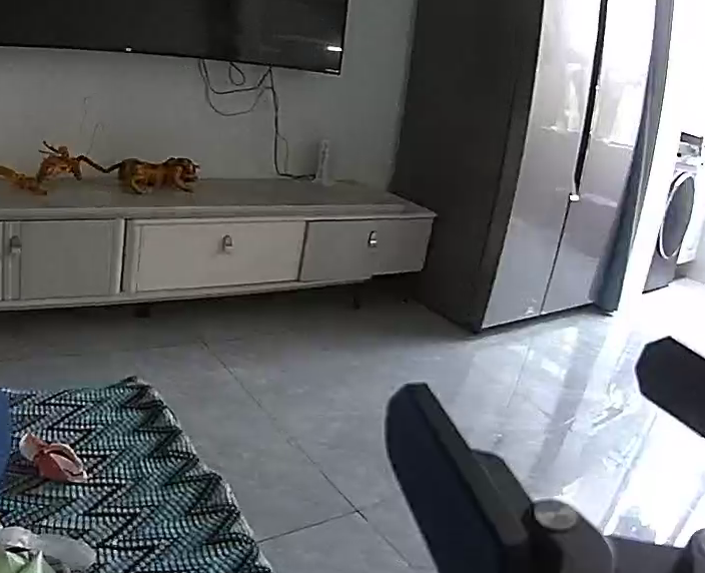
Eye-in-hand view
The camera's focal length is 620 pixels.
Do you see a low white cabinet anywhere?
yes
Find a grey tiled floor. Give the pixel, then the depth in m. Write 'skip' for anything that's not in the picture.
x=308, y=413, 1.6 metres
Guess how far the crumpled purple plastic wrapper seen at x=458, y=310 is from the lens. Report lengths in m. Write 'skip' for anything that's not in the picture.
skip
